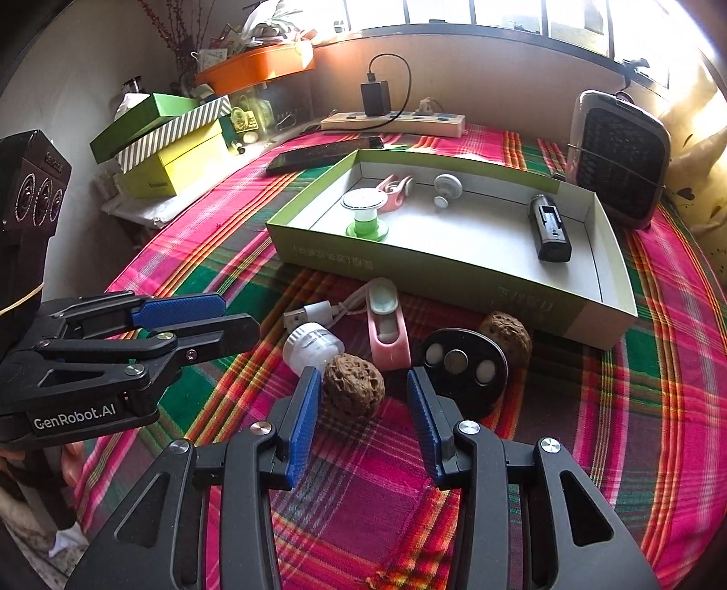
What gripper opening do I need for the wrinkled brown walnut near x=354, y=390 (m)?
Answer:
Maybe 0.026 m.
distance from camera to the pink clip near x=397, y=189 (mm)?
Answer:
Somewhere near 223 mm.
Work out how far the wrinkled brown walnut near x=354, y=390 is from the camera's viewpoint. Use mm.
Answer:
Close to 109 mm.
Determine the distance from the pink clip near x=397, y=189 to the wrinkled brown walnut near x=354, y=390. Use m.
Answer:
Straight line: 0.178 m.
